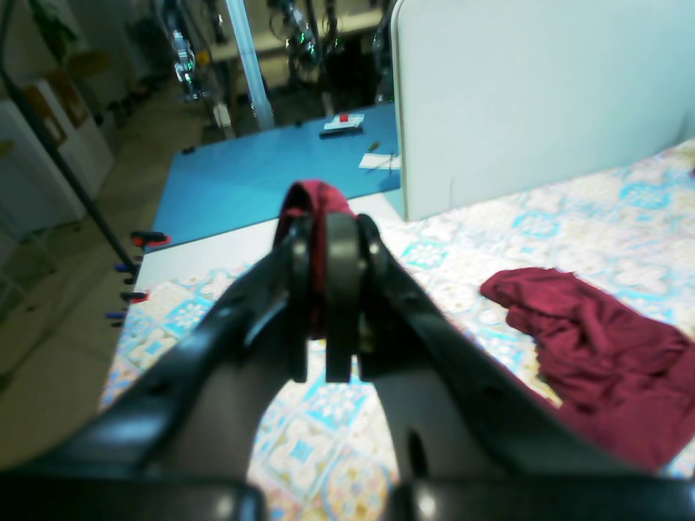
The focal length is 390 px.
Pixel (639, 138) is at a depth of 96.2cm.
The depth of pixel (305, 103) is 311.9cm.
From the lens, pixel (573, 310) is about 62.7cm away.
